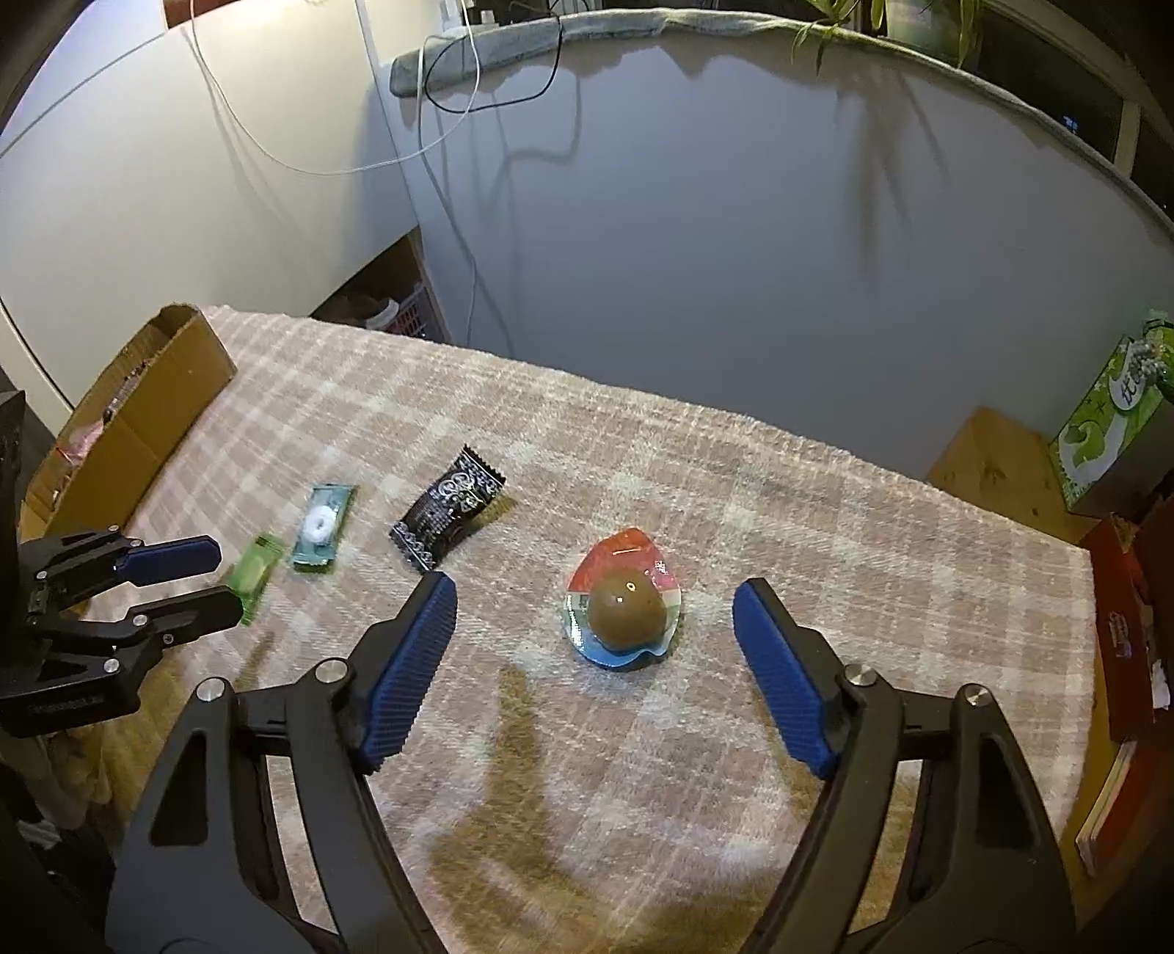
Q1. How far apart, point to point, are the black packet seen at (447, 518) and the light green packet seen at (256, 574) in cm? Return JSON.
A1. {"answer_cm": 11.0}

Q2. What's the camera's distance to the light green packet seen at (256, 574) in cm? Return JSON.
A2. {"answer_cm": 16.9}

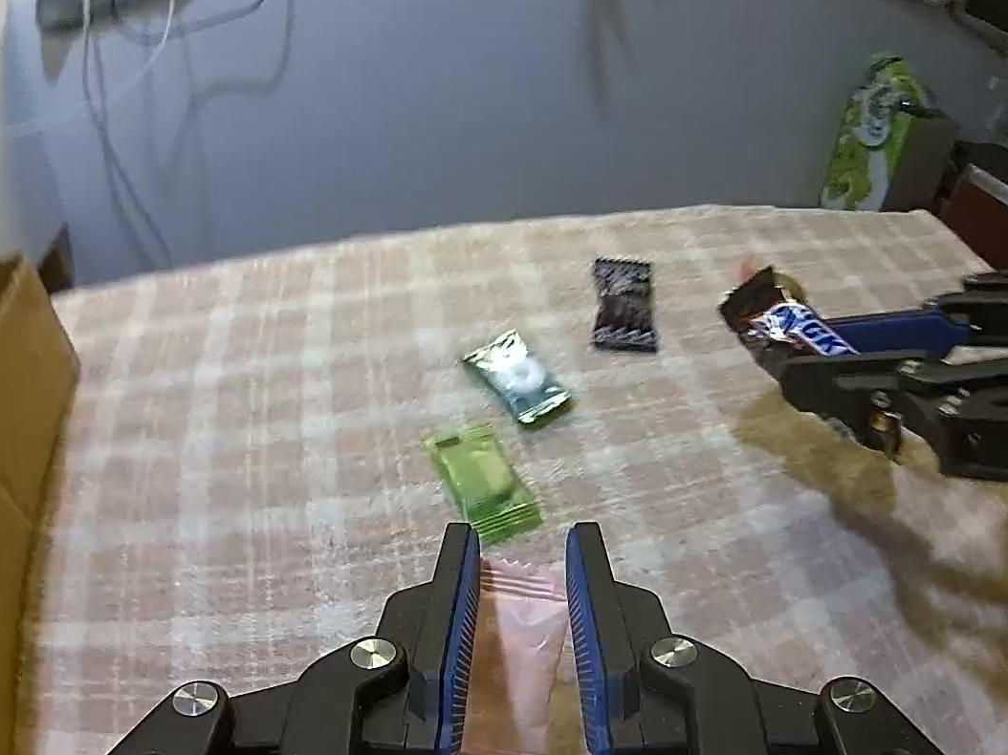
Q3. How far apart, point to point, are the light green packet seen at (484, 475) and the green bag seen at (872, 133) in cm? Return JSON.
A3. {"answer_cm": 85.2}

Q4. What's the camera's distance to the pink candy packet seen at (520, 661) in cm? Return JSON.
A4. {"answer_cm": 11.1}

